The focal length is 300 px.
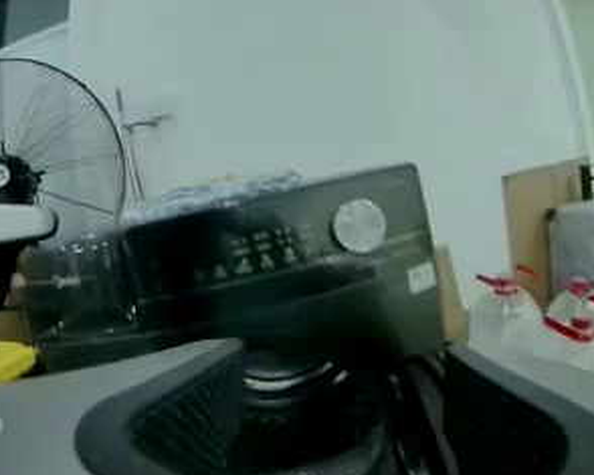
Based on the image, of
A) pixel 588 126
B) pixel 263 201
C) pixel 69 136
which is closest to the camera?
pixel 263 201

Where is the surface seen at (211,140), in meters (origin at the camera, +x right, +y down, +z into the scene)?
(-0.318, -0.346, 1.068)

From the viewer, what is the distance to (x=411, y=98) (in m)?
1.074

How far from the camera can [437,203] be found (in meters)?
1.153

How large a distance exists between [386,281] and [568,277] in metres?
1.317

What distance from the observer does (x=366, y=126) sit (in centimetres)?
108.6

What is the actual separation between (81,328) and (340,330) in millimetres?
336

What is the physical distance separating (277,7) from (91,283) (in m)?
1.145

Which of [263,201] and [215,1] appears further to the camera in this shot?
[215,1]

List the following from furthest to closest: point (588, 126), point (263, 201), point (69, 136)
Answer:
point (588, 126)
point (69, 136)
point (263, 201)

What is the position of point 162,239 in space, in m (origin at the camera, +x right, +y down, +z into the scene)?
(-0.156, 0.004, 0.348)

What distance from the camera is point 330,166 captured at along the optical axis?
1105 mm

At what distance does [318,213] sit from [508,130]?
1.271 meters

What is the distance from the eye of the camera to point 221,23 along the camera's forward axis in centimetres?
99.1

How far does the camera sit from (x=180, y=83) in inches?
40.38

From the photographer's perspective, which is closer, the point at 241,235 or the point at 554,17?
the point at 241,235

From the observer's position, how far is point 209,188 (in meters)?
0.450

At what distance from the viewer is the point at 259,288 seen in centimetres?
35.9

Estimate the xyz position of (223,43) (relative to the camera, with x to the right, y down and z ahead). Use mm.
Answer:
(-295, -714, 1006)

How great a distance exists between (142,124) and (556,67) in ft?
6.377

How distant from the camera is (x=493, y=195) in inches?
45.73

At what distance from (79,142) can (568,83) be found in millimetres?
2211

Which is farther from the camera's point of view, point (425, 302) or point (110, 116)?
point (110, 116)
